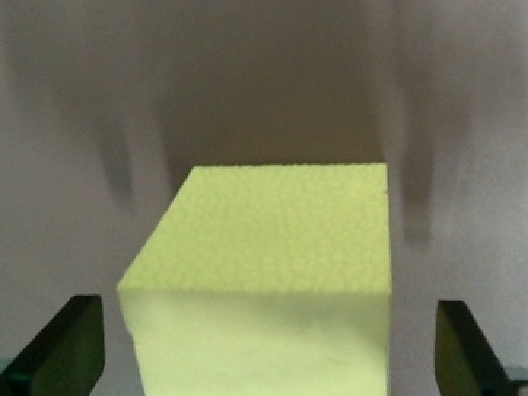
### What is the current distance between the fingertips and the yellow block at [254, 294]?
5.8 centimetres from the fingertips.

